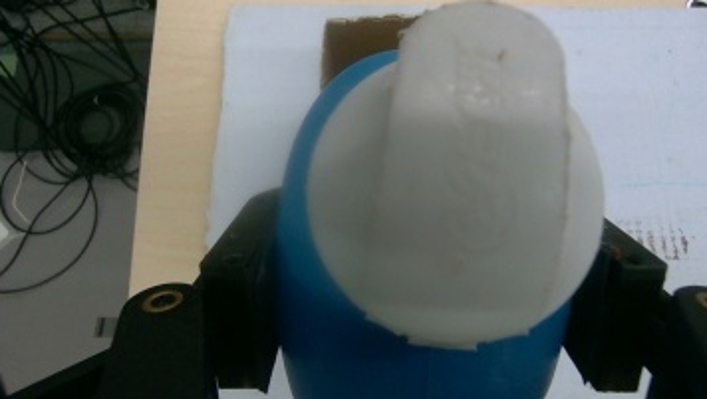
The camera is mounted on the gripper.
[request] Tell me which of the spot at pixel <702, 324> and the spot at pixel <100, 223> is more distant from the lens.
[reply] the spot at pixel <100, 223>
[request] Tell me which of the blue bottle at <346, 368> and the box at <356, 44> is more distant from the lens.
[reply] the box
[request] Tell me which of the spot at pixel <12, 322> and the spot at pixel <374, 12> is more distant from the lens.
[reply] the spot at pixel <12, 322>
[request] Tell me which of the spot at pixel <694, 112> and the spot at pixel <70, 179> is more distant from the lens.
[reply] the spot at pixel <70, 179>
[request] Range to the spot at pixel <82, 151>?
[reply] 114.1 cm
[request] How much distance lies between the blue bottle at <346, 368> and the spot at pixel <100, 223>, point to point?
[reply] 126.7 cm
